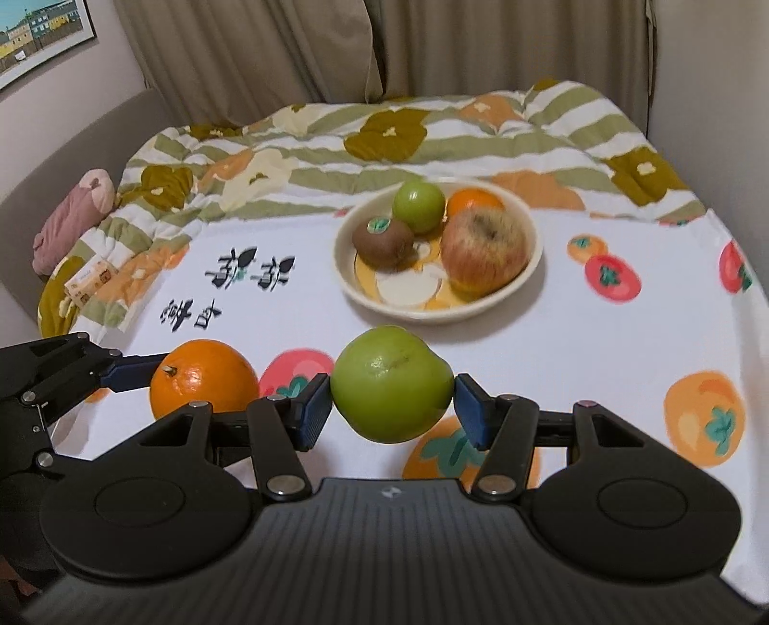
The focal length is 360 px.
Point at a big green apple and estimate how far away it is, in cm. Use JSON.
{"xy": [390, 387], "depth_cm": 12.3}
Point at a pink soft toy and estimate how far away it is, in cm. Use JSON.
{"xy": [86, 205], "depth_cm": 80.0}
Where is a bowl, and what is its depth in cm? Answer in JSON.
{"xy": [390, 293], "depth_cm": 32.4}
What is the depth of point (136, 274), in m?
0.79
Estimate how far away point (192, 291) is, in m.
0.39
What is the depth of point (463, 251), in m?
0.26
